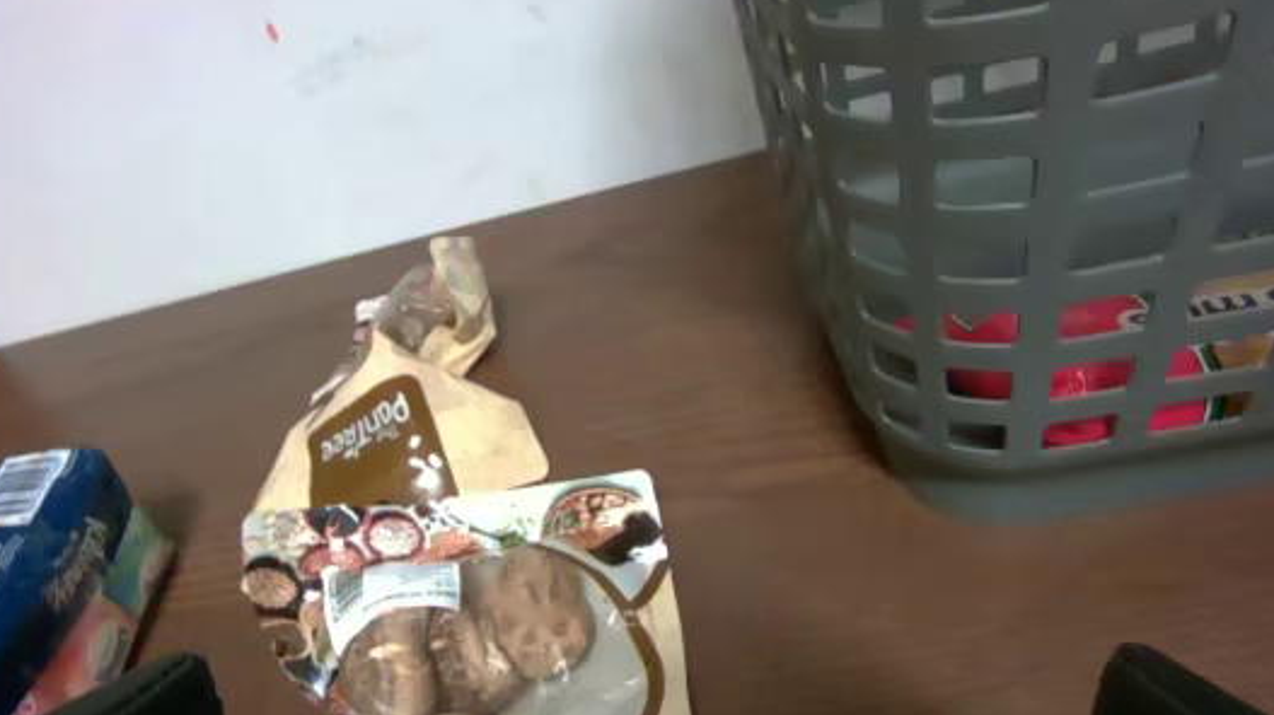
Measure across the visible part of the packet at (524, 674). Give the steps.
True span ≈ 12.7 cm
Endpoints: (308, 694), (681, 660)
Span in pixels = √((681 - 308)² + (694 - 660)²) = 375 px
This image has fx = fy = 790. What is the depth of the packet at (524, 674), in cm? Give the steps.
Depth = focal length · true span / span in pixels = 790 · 12.7 / 375 = 26.8 cm
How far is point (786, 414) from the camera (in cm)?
36.4
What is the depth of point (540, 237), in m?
0.577
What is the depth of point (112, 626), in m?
0.335
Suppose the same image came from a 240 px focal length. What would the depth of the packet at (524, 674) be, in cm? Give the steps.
Depth = focal length · true span / span in pixels = 240 · 12.7 / 375 = 8.1 cm
